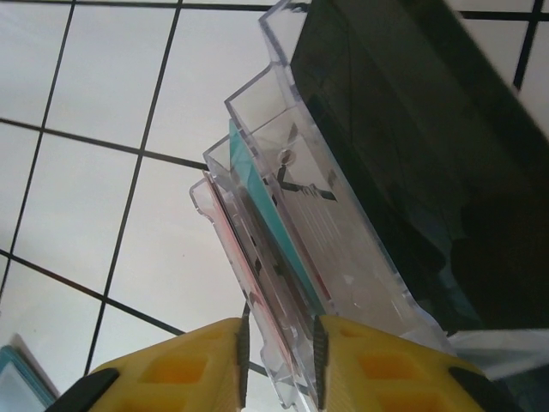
Question: Depth to the spot at pixel (x=281, y=376), please.
Answer: 6.9 in from the camera.

Question: Using depth, how far is the spot at pixel (x=281, y=376) from the spot at pixel (x=150, y=380)?
Answer: ~5.1 in

Question: Who is nearer to the camera, the spot at pixel (x=223, y=32) or the spot at pixel (x=27, y=299)?
Answer: The nearer one is the spot at pixel (x=223, y=32).

Question: Can you tell how far the spot at pixel (x=197, y=117) is from the camera?
Answer: About 8.2 in from the camera.

